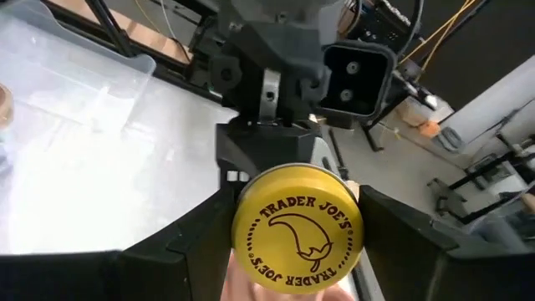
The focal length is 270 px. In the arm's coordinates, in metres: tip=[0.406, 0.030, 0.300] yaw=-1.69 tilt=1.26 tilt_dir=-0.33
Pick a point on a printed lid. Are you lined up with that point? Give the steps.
Printed lid: pixel (298, 226)
Spot straight below the gripper: (299, 197)
Error right in the picture ≈ -0.007 m
Error up in the picture ≈ -0.019 m
Picture right, in the arm's axes = (cos(yaw), sin(yaw)) = (cos(-1.69), sin(-1.69)) = (-0.119, -0.993)
Picture up, in the arm's axes = (-sin(yaw), cos(yaw)) = (0.993, -0.119)
Move = error right × picture right + error up × picture up = -0.007 × (-0.119, -0.993) + (-0.019) × (0.993, -0.119) = (-0.018, 0.009) m
Target = tip + move = (0.406, 0.030) + (-0.018, 0.009) = (0.388, 0.039) m
Length of the move = √((-0.018)² + 0.009²) = 0.02012 m
Lined up (within 0.02 m)? 0.02012 ≥ 0.02, so no
